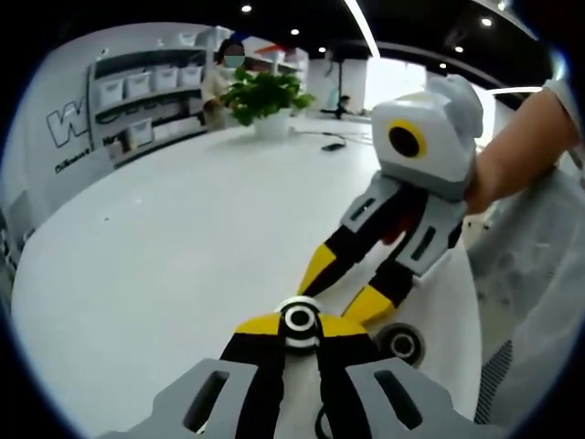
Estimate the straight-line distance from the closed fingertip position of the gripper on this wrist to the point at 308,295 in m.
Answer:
0.036

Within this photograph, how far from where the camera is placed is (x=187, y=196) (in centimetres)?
31.2

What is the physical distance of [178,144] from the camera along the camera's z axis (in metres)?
0.834

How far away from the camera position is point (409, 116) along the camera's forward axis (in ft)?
0.288

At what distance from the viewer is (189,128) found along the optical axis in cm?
198.6

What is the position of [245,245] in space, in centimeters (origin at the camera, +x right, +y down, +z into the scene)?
(-5.7, 2.3, 20.9)

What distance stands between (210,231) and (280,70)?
413.7 cm

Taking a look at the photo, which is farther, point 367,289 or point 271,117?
point 271,117

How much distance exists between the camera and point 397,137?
105mm

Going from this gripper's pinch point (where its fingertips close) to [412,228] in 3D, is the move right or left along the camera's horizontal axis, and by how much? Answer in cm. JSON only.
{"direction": "right", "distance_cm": 7.7}

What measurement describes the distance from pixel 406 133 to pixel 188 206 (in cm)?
30.8

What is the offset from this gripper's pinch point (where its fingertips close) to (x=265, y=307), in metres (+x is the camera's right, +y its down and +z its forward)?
(-0.029, 0.009, 0.031)

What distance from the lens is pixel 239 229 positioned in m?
0.234

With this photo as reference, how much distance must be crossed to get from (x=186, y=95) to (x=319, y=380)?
2934 mm

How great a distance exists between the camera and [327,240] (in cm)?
15.4

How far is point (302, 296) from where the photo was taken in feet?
0.455

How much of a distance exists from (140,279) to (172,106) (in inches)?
108.15

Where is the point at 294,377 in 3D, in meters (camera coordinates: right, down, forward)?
(-0.002, 0.102, 0.100)

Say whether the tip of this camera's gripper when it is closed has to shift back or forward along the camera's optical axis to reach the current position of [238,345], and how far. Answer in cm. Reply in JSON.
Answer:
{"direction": "back", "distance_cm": 4.7}

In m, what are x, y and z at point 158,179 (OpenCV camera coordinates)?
(-0.359, -0.115, 0.400)

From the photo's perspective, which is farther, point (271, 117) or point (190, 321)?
point (271, 117)

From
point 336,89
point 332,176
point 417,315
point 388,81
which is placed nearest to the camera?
point 417,315

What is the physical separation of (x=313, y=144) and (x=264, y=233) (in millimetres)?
511

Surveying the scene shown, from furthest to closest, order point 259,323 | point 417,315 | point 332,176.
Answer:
point 332,176
point 417,315
point 259,323

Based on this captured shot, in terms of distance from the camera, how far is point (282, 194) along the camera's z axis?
309 mm

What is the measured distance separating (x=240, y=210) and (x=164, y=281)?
14.5cm
